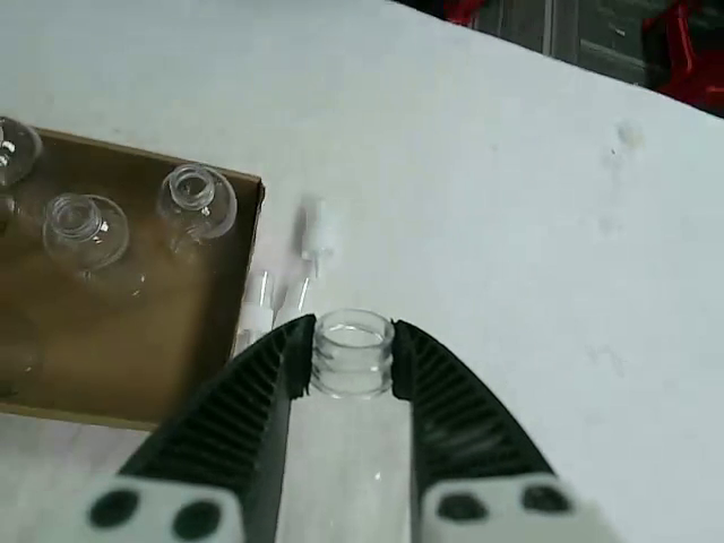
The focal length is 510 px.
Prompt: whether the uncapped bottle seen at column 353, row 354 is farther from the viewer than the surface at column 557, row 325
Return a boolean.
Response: False

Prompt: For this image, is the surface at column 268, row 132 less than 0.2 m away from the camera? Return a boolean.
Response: False

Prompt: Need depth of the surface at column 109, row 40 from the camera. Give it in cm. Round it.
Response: 38 cm

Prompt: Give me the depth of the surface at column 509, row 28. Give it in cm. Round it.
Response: 136 cm

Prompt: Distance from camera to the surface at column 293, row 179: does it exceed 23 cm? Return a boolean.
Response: True

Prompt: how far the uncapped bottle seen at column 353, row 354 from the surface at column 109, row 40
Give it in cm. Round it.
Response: 37 cm

